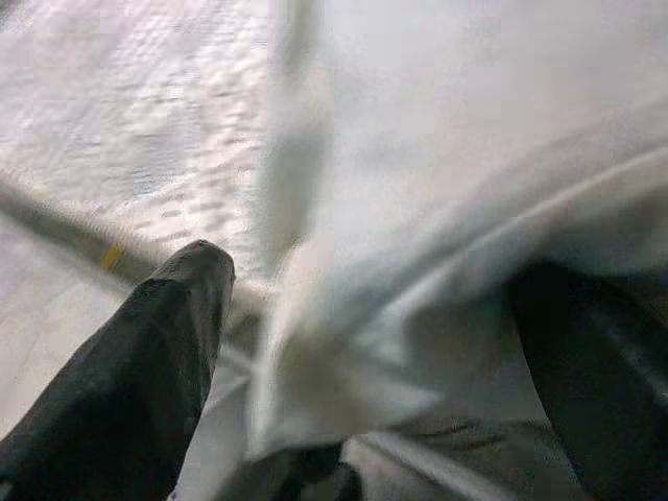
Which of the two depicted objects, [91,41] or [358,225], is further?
[91,41]

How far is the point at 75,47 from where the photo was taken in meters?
0.51

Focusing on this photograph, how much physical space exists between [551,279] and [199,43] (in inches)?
16.19

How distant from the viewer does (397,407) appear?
4.01 inches

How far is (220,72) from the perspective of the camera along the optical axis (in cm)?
35.8

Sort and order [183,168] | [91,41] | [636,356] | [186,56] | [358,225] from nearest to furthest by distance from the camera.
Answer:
1. [636,356]
2. [358,225]
3. [183,168]
4. [186,56]
5. [91,41]

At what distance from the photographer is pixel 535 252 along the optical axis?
0.07 m

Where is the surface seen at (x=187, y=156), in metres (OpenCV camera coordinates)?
(-0.112, -0.069, 0.322)

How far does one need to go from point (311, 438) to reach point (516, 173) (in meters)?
0.09

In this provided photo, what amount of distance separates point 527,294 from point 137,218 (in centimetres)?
29.5

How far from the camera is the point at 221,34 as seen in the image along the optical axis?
0.39m

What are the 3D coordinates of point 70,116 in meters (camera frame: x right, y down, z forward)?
(-0.269, -0.134, 0.433)

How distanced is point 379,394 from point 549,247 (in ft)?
0.17

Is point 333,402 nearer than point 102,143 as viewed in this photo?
Yes

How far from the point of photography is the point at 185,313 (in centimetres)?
7.2

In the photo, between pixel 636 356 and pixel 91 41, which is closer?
pixel 636 356

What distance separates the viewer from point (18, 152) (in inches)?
17.33

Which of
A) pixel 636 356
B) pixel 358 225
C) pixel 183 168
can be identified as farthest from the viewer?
pixel 183 168

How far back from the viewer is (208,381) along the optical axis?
0.09 meters

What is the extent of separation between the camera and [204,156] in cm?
31.4

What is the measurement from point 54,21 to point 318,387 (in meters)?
0.70

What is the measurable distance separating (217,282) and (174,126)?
0.30 metres

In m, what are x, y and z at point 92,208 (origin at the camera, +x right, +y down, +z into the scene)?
(-0.194, -0.032, 0.341)
